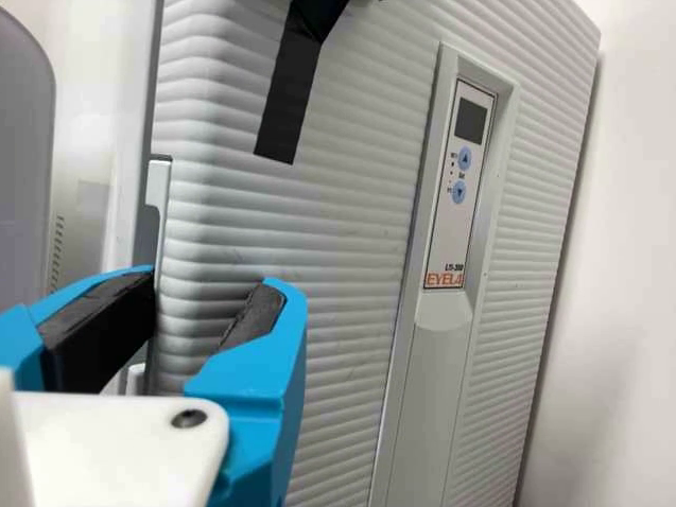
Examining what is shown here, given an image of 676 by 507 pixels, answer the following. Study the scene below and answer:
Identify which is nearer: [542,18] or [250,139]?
[250,139]

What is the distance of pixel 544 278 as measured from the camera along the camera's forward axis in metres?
0.363

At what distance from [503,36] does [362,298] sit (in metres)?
0.170

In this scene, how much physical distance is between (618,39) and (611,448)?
0.304m

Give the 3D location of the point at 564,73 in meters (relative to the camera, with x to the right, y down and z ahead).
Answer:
(0.153, -0.122, 0.325)

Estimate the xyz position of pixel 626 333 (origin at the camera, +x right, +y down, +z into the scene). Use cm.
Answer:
(21.0, 5.8, 35.0)

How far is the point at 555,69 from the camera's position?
1.038 ft

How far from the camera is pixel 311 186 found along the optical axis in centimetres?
20.4

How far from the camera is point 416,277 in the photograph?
256 mm

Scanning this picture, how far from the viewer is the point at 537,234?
13.48 inches

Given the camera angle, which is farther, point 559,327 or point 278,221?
point 559,327

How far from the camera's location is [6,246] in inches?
7.86

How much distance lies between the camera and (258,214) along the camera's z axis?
19.0 cm

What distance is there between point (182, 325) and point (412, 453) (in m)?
0.169

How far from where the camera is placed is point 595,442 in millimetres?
364

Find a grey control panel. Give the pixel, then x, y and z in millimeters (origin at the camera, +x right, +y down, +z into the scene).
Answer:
[460,190], at (70, -36, 275)

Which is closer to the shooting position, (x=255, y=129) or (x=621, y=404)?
(x=255, y=129)
